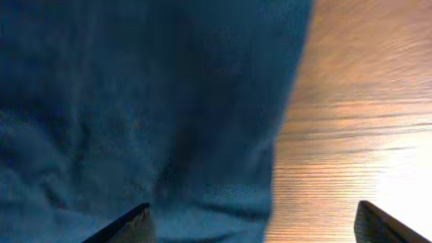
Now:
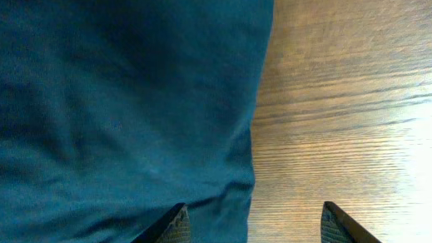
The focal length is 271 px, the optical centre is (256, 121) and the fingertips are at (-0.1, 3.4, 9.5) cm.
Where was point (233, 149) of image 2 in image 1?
[254, 164]
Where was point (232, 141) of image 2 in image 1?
[256, 155]
